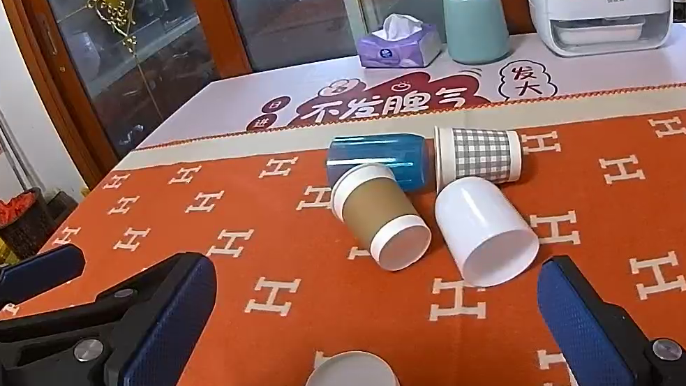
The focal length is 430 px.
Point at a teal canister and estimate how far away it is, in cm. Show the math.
Pixel: (474, 23)
Edge pixels: (444, 27), (504, 16)
Apparent size = sqrt((504 - 444)**2 + (27 - 16)**2) = 61 px
True size ~ 11.3 cm
Depth = focal length * true size / apparent size = 430 * 11.3 / 61 = 79.7 cm
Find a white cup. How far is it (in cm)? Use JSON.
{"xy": [484, 229], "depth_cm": 33.9}
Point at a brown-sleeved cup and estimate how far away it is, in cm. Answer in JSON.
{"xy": [378, 216], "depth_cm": 38.7}
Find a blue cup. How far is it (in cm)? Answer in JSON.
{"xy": [379, 153], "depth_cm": 47.7}
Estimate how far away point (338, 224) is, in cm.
48.1
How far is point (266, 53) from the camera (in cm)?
106.0
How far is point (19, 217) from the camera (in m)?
1.156
